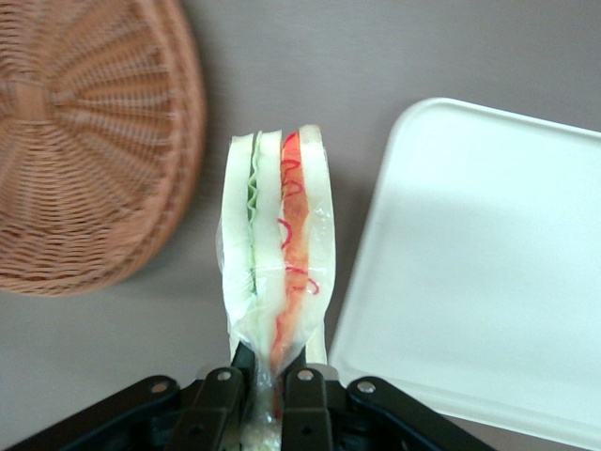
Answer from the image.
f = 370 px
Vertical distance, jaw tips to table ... 153 mm
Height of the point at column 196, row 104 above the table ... 58 mm
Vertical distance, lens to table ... 292 mm
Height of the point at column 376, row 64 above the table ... 0 mm
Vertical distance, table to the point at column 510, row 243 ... 0 mm
